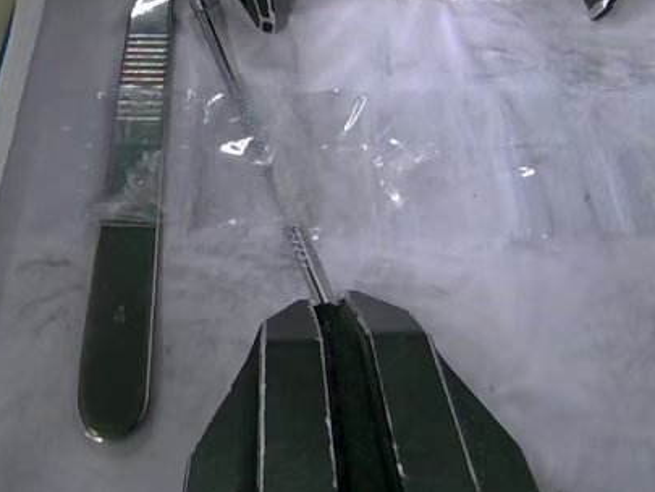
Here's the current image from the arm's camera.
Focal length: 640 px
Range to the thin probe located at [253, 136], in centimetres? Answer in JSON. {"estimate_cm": 11.8}
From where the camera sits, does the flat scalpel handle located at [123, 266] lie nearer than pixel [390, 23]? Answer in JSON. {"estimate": true}
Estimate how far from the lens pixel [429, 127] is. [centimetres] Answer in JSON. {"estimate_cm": 12.2}
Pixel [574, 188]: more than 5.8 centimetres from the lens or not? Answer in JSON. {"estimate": true}
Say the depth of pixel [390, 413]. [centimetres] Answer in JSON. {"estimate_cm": 6.6}
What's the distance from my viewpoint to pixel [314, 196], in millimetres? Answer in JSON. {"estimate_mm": 113}
